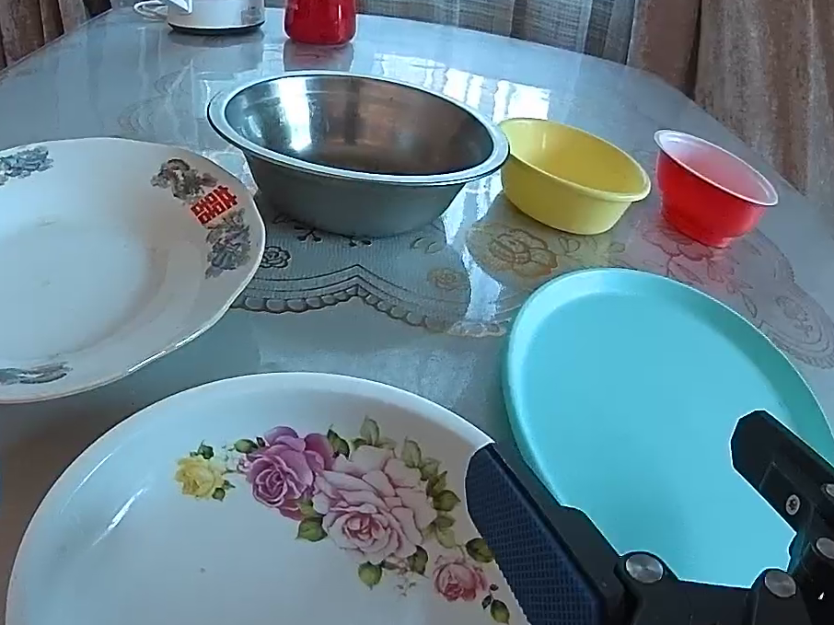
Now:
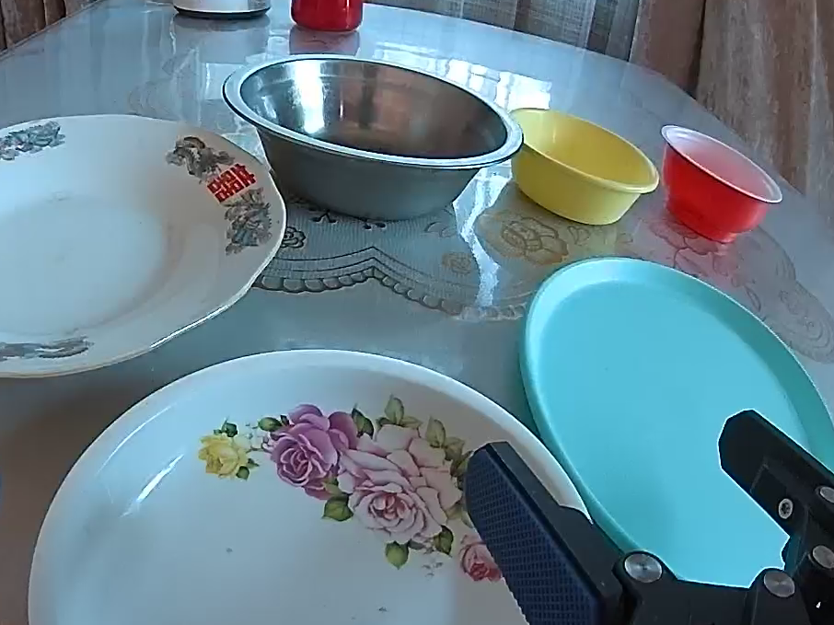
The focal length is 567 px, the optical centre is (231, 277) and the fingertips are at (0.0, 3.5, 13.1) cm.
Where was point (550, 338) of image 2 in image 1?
[535, 353]
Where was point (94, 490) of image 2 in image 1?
[69, 513]
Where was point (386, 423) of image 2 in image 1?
[361, 444]
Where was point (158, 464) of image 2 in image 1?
[133, 487]
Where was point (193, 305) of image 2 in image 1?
[172, 328]
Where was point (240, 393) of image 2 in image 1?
[214, 416]
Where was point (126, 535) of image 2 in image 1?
[101, 555]
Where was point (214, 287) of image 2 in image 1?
[192, 311]
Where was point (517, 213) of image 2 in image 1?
[506, 225]
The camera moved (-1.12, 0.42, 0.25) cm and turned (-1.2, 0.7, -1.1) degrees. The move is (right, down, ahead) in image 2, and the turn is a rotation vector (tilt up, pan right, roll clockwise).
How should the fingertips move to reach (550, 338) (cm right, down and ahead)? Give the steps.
In image 1: (535, 353)
Lens distortion: too large to triangulate
Depth ≈ 22.1 cm
Right of the camera ≈ 14.1 cm
Down from the camera ≈ 2.7 cm
From the fingertips = (right, down, depth) - fingertips = (14.1, 2.7, 22.1) - (0.0, 3.5, 13.1) = (14.1, -0.8, 9.0) cm
If I closed now, would that point be between the fingertips? no
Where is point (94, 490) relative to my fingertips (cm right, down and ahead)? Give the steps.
In image 1: (69, 513)
Lens distortion: too large to triangulate
Depth ≈ 14.3 cm
Right of the camera ≈ -3.7 cm
Down from the camera ≈ 5.8 cm
From the fingertips = (right, down, depth) - fingertips = (-3.7, 5.8, 14.3) - (0.0, 3.5, 13.1) = (-3.7, 2.3, 1.2) cm
If I closed now, would that point be between the fingertips? no
